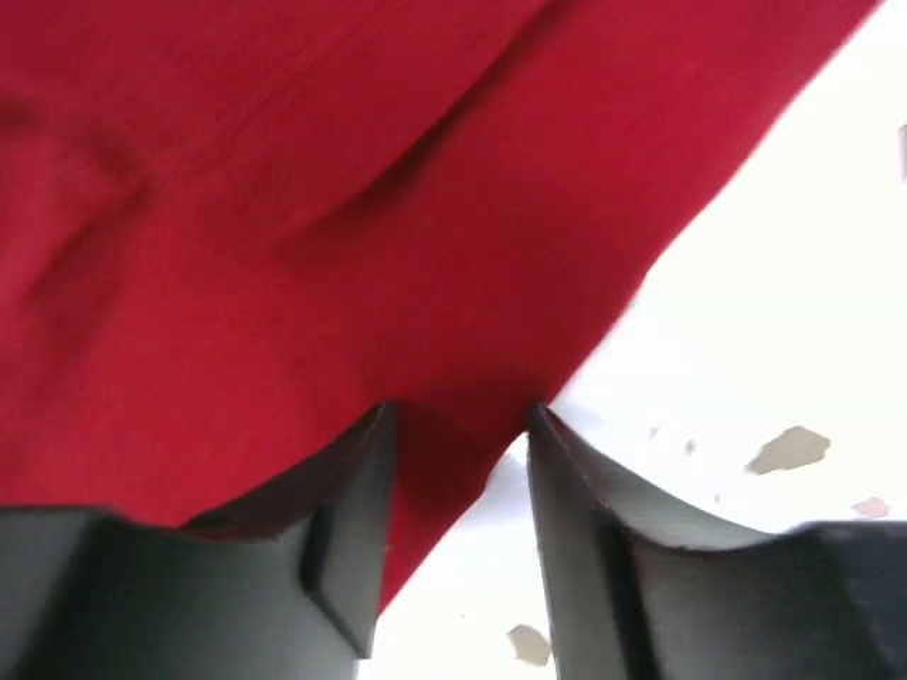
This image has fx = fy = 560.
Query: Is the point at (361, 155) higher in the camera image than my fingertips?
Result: Yep.
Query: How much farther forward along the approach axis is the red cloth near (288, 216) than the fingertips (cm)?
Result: Around 2.2 centimeters to go.
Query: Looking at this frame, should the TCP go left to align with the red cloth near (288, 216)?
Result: yep
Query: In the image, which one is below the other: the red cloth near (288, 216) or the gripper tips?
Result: In the image, the gripper tips are below the red cloth near (288, 216).
